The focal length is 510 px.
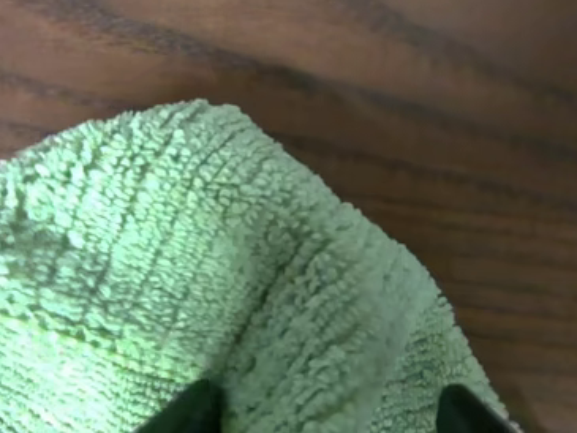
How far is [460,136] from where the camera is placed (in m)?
0.118

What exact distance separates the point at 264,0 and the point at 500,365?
0.337 ft

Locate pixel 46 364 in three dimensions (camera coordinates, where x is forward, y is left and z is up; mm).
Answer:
(102, 47, -29)

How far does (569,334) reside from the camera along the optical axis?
0.370 feet

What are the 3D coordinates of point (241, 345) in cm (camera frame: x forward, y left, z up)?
(9.6, 0.9, -2.4)

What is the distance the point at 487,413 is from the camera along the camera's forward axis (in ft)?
0.250

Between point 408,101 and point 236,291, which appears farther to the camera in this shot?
point 408,101

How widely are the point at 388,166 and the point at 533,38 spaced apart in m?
0.045

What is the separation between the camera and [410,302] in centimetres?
10.1

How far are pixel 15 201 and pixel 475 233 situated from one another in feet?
0.319

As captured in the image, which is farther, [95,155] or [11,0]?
[11,0]

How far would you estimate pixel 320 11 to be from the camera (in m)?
0.123

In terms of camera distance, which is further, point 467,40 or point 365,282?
point 467,40

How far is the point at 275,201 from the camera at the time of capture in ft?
0.328

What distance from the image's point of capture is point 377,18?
12.2cm

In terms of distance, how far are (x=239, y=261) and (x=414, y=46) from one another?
0.218ft

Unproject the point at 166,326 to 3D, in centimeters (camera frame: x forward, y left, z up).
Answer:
(9.7, 2.2, -2.1)

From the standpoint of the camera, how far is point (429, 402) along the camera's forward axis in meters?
0.099

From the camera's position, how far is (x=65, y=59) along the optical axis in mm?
131

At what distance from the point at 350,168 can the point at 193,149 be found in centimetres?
3.8
